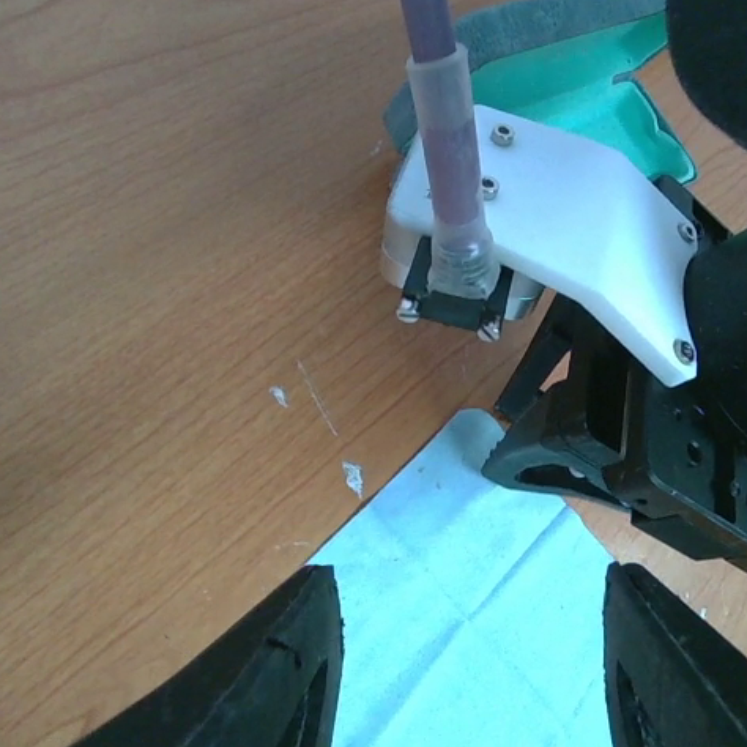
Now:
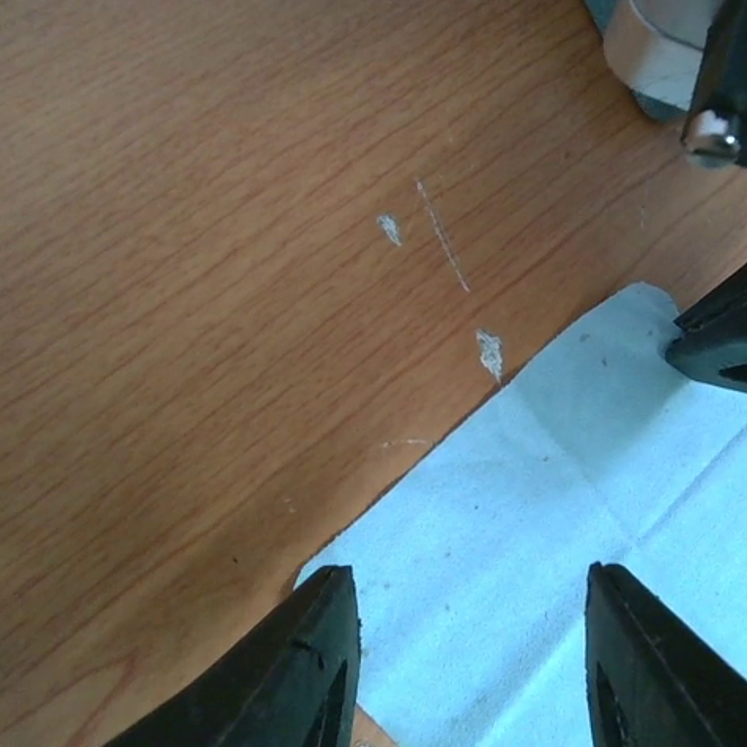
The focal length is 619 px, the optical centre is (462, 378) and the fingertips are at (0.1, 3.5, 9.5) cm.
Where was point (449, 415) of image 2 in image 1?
[325, 523]
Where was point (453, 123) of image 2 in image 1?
[323, 320]
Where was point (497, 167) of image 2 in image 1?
[355, 347]
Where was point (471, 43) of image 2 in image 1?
[336, 264]
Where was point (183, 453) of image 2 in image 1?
[131, 561]
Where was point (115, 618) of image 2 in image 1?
[79, 685]
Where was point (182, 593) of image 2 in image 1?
[127, 663]
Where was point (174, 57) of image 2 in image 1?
[130, 293]
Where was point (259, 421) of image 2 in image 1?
[186, 535]
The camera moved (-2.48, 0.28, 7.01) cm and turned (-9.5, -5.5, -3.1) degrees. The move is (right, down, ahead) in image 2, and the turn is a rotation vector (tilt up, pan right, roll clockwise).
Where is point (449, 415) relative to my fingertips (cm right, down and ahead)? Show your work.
In image 1: (325, 523)
Lens distortion: small
Without the rotation = (325, 523) rotated by (9.5, 5.5, 3.1) degrees = (384, 411)
Parallax in x = 384 - 449 = -65 px
Pixels from centre = 384 - 462 = -78 px
Depth = (focal length * move right - pixels from centre * move ahead) / parallax = (619 * (-2.48) - (-78) * 7.01) / (-65) = (-1535.12 - (-546.78)) / (-65) = -988.34 / (-65) = 15.2 cm
Right of the camera = (x - centre x) * depth / focal length = (449 - 462) * 15.2 / 619 = -0.3 cm
Down from the camera = (y - centre y) * depth / focal length = (415 - 378) * 15.2 / 619 = 0.9 cm
From the fingertips = (right, down, depth) - fingertips = (-0.3, 0.9, 15.2) - (0.1, 3.5, 9.5) = (-0.4, -2.6, 5.7) cm
Would closing now pinch that exact spot? no
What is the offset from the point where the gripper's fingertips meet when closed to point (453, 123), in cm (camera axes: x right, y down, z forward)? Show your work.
In image 1: (323, 320)
Lens distortion: small
Without the rotation = (323, 320) rotated by (9.5, 5.5, 3.1) degrees = (387, 210)
Parallax in y = 210 - 123 = 87 px
Pixels from centre = 210 - 378 = -168 px
Depth = (focal length * move down - pixels from centre * move ahead) / parallax = (619 * 0.28 - (-168) * 7.01) / 87 = (173.32 - (-1177.68)) / 87 = 1351 / 87 = 15.5 cm
Right of the camera = (x - centre x) * depth / focal length = (453 - 462) * 15.5 / 619 = -0.2 cm
Down from the camera = (y - centre y) * depth / focal length = (123 - 378) * 15.5 / 619 = -6.4 cm
From the fingertips = (right, down, depth) - fingertips = (-0.2, -6.4, 15.5) - (0.1, 3.5, 9.5) = (-0.3, -9.9, 6.0) cm
Would closing now pinch that exact spot? no
